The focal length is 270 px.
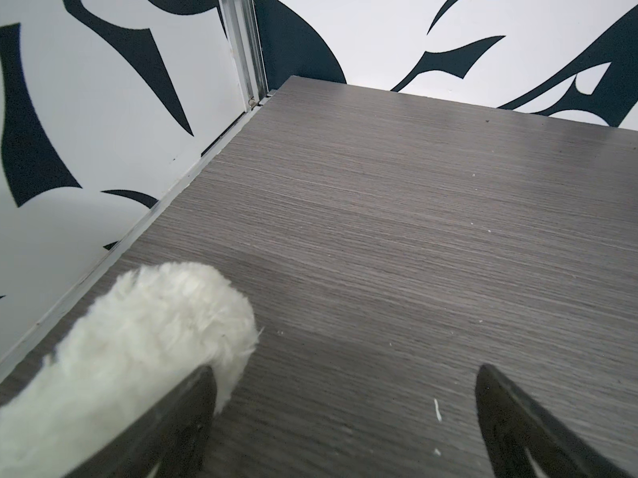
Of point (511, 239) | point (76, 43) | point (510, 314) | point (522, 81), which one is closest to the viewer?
point (510, 314)

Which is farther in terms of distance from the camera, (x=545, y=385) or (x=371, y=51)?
(x=371, y=51)

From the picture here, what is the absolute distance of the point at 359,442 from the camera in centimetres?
14.0

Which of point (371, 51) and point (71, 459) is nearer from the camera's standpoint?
point (71, 459)

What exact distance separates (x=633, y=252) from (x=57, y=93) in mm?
497

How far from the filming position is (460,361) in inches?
6.30

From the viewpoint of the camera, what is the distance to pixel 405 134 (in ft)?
1.060

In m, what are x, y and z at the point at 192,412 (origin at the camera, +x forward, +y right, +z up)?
(0.093, -0.041, -0.053)

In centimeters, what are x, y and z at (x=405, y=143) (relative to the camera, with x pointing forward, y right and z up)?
(31.0, 10.5, 10.7)

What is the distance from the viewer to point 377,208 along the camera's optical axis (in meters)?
0.245

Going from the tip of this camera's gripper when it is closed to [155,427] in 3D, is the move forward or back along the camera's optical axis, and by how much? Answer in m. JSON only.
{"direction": "back", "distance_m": 0.019}

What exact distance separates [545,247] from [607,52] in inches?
11.17

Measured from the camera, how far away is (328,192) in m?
0.261

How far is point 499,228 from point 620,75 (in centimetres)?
29.5

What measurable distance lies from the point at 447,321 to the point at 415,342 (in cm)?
2.8

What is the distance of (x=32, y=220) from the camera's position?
24.2 cm

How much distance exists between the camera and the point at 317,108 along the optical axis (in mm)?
367

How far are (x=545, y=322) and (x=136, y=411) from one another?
227 mm

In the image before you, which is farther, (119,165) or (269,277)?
(119,165)

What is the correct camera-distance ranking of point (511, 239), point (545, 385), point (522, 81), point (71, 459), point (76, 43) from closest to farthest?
point (71, 459) < point (545, 385) < point (511, 239) < point (76, 43) < point (522, 81)

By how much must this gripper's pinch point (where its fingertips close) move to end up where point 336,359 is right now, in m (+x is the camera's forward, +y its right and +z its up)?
(0.068, 0.004, -0.021)

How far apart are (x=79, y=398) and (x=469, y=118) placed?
0.429 metres

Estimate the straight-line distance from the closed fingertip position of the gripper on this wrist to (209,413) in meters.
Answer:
0.048

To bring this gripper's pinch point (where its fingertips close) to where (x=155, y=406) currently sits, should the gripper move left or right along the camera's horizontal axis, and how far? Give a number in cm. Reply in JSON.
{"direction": "left", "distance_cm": 5.5}

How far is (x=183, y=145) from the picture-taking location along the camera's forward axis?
14.20 inches

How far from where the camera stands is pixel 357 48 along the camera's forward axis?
36.3 cm

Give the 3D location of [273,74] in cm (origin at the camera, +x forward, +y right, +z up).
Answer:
(42.3, -7.0, 24.5)
